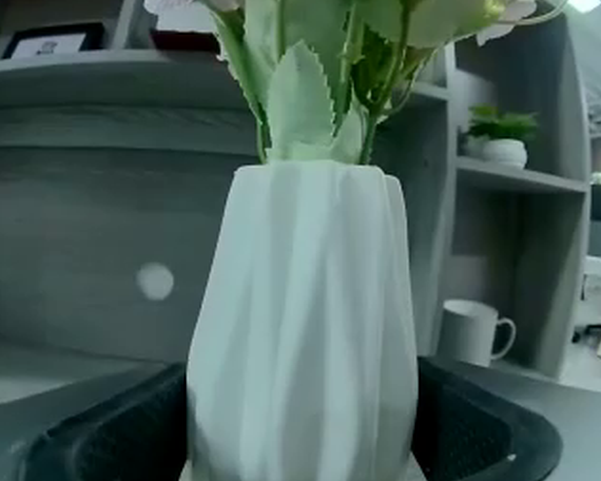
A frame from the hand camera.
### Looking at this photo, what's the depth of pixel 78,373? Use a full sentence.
From the viewpoint of this photo, pixel 78,373 is 11.3 inches away.

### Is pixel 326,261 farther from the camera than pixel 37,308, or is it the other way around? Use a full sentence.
Between pixel 326,261 and pixel 37,308, the more distant from the lens is pixel 37,308.

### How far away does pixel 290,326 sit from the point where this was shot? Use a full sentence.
The distance between the lens and pixel 290,326 is 2.8 inches.

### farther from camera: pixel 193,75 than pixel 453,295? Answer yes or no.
No.

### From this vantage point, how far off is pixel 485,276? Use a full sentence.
Seen from the camera, pixel 485,276 lies at a depth of 17.1 inches.

